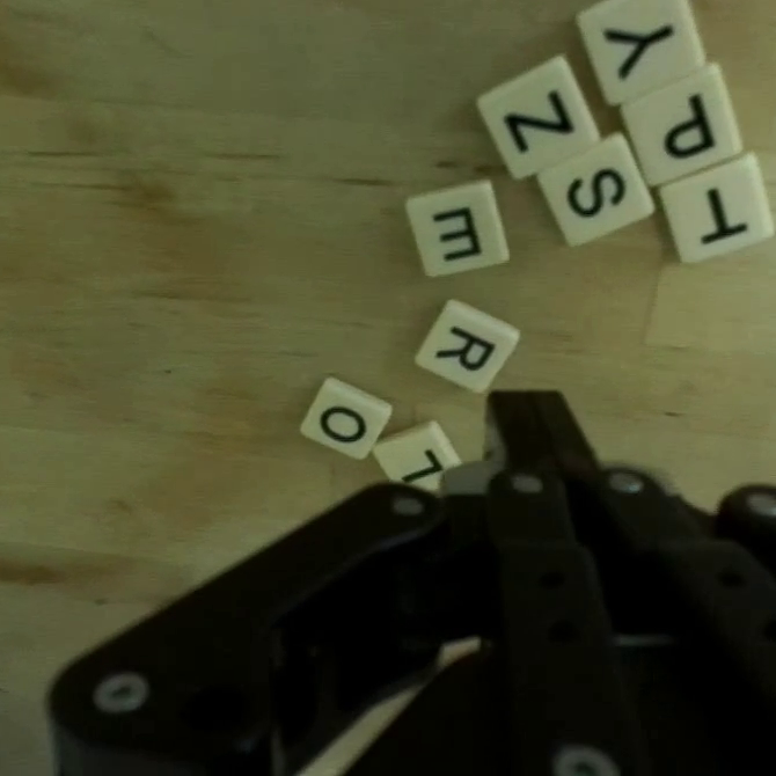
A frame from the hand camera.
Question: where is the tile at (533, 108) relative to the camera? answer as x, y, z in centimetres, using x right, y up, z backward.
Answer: (3.2, 5.0, -16.6)

